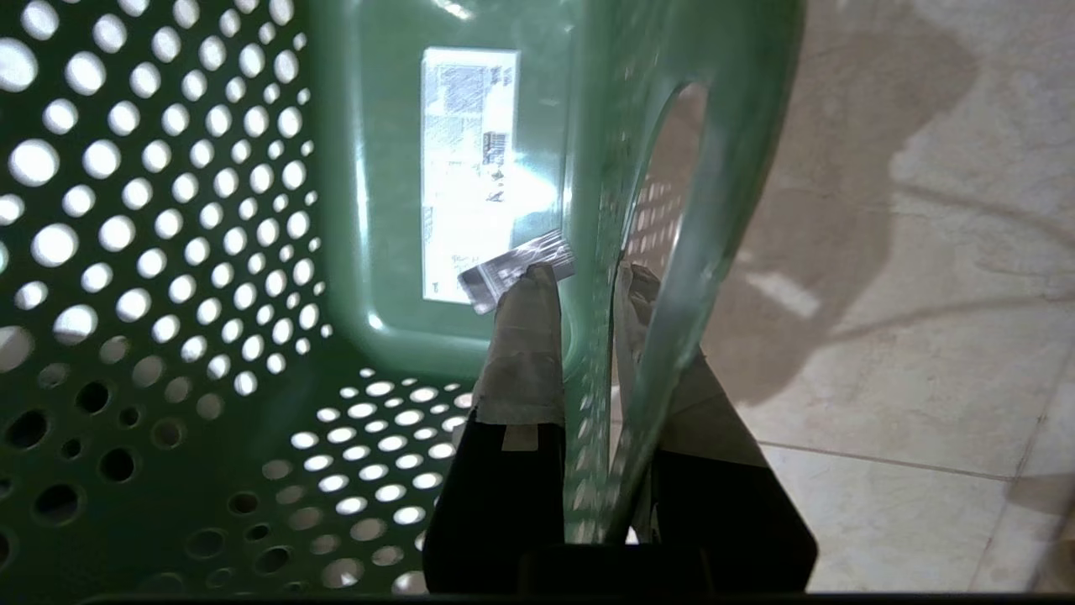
(1) Which is closer: the laundry basket, the white label?
Solution: The laundry basket.
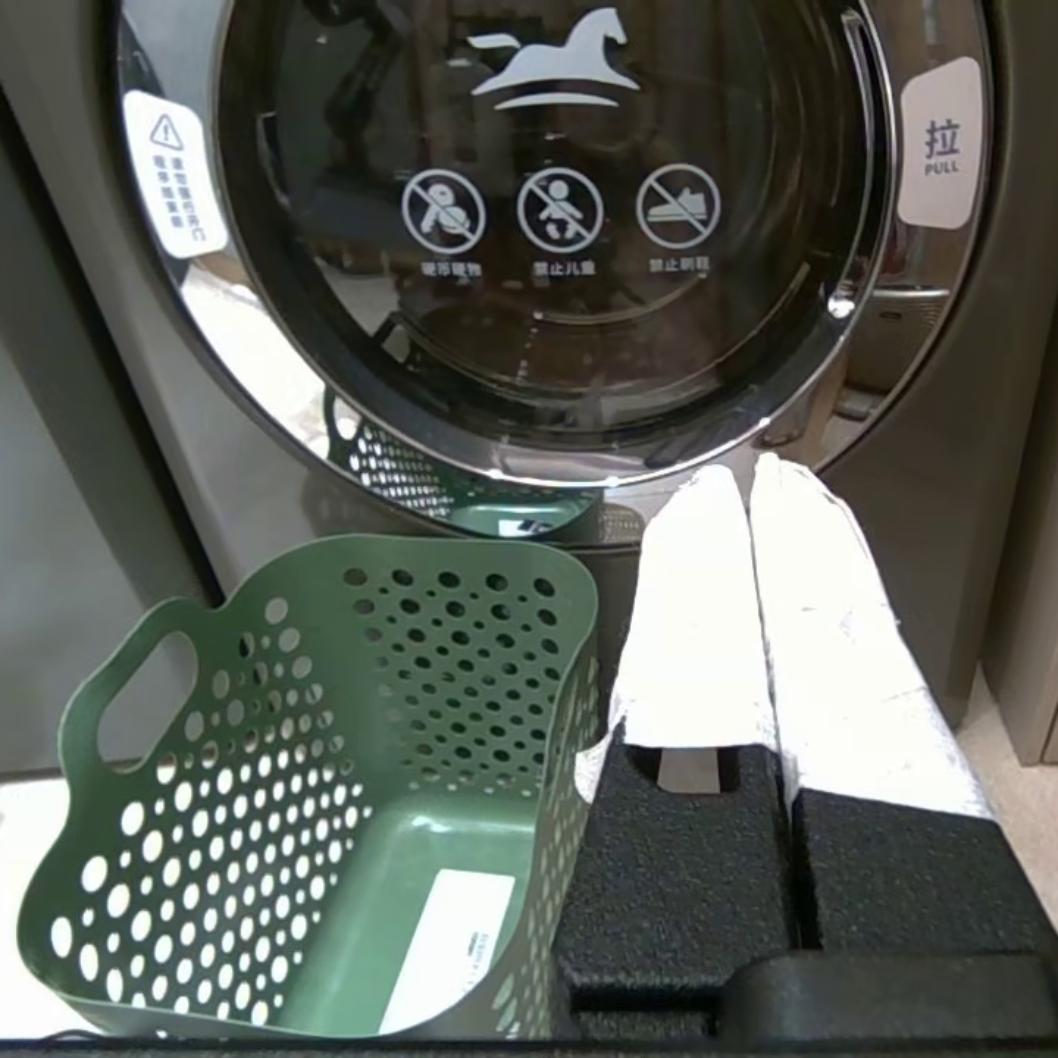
(2) Which is closer: the laundry basket at (301, 879), the white label at (165, 127)?
Solution: The white label.
